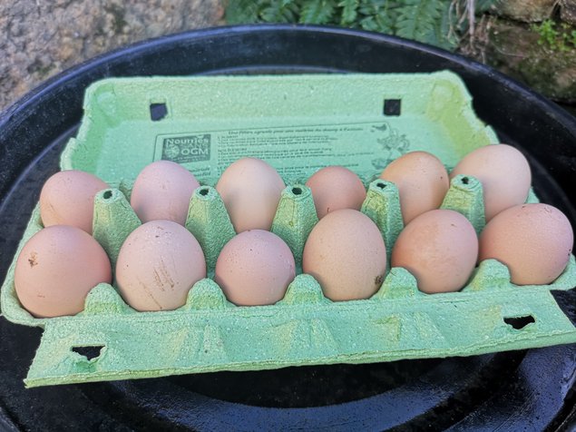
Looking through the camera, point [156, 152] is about 495 mm away.
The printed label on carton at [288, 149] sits 499 mm from the camera.
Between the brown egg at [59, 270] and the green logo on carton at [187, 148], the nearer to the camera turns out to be the brown egg.
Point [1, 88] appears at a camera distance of 572 mm.
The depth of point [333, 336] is 375 mm.
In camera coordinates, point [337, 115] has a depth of 525 mm.
